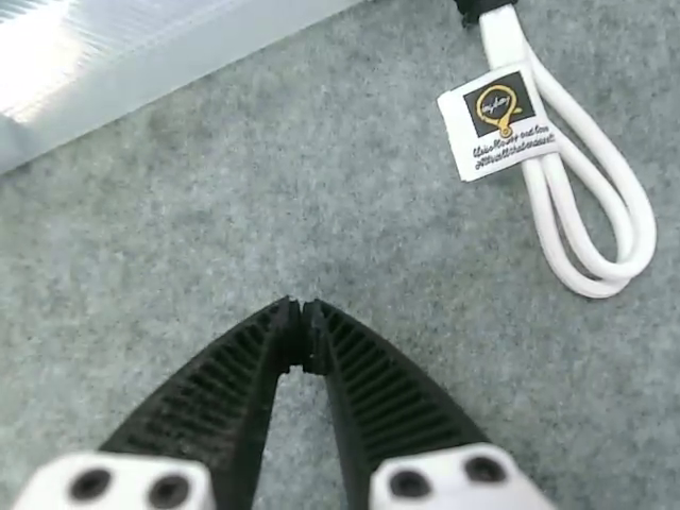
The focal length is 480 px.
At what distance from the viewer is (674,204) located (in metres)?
0.147

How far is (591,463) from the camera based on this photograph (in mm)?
141

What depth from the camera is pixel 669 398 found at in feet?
0.467

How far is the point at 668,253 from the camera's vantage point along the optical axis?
0.479 ft

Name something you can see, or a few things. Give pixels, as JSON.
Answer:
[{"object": "tag", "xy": [505, 121]}]

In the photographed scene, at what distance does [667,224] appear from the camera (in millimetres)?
147

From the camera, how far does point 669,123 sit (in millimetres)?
150

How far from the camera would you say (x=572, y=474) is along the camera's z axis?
0.141m
